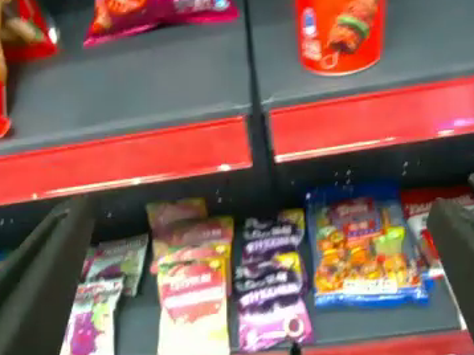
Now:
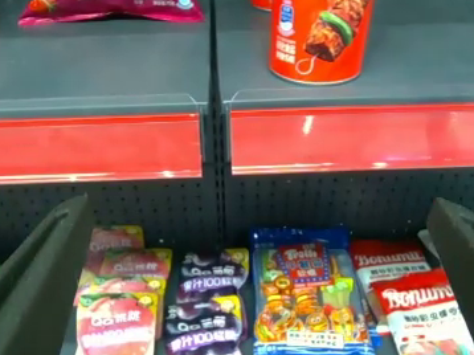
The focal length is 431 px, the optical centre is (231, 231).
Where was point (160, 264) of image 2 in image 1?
[224, 230]
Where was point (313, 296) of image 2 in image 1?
[365, 247]
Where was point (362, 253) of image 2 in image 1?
[412, 202]
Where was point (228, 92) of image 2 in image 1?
[266, 92]
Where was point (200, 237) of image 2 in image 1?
[257, 202]
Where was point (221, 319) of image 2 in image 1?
[283, 275]
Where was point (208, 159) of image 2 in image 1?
[258, 146]
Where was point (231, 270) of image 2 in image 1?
[288, 230]
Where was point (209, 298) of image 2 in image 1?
[271, 257]
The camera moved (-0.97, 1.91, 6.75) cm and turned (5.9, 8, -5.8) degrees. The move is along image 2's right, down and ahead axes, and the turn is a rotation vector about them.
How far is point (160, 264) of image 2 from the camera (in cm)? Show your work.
In image 1: (224, 230)
Lens distortion: small
With the camera's turn undone = (224, 230) rotated by (-5.9, -8, 5.8) degrees = (161, 271)
Disparity in y = 271 - 264 = 7 px, too small to triangulate
Estimated depth ≈ 70.9 cm
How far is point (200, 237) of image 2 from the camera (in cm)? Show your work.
In image 1: (257, 202)
Lens distortion: small
With the camera's turn undone = (257, 202) rotated by (-5.9, -8, 5.8) degrees = (197, 246)
Disparity in y = 246 - 237 = 9 px, too small to triangulate
Estimated depth ≈ 75.4 cm
